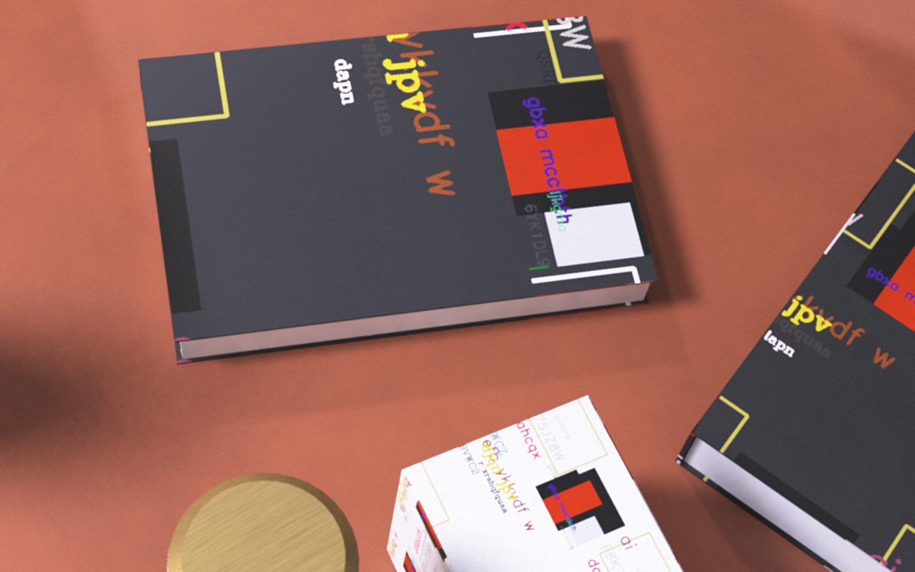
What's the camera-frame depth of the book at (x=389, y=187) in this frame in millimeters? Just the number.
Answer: 684
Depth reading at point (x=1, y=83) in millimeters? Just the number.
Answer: 712
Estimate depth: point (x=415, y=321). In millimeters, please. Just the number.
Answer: 671
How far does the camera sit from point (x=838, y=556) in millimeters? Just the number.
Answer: 641
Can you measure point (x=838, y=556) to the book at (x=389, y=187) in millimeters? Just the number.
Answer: 216
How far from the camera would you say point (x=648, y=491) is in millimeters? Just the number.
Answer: 656
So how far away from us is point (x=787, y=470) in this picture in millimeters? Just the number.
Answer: 635
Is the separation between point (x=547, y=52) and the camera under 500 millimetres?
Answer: no
